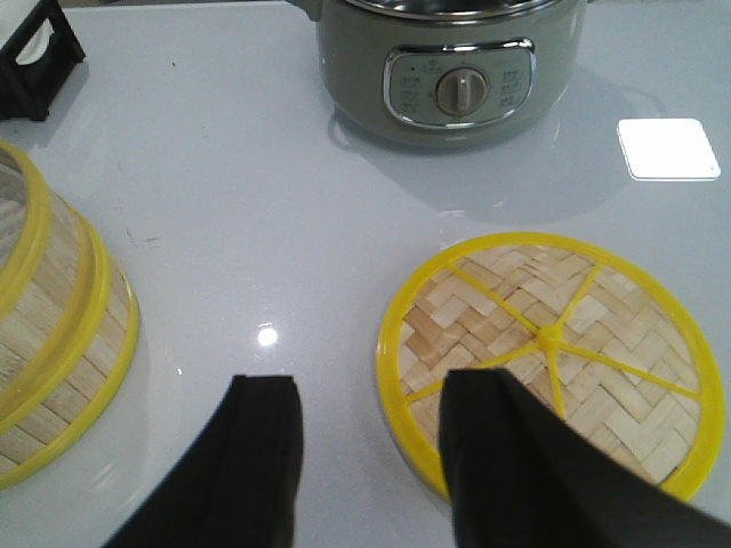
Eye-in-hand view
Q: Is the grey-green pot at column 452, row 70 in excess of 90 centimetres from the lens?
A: No.
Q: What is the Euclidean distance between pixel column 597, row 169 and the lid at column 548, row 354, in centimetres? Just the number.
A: 22.6
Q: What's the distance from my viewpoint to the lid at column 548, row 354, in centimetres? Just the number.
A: 35.9
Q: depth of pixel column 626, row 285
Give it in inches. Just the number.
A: 15.9
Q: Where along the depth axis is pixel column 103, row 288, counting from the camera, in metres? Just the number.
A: 0.385
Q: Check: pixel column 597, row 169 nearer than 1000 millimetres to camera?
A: Yes.
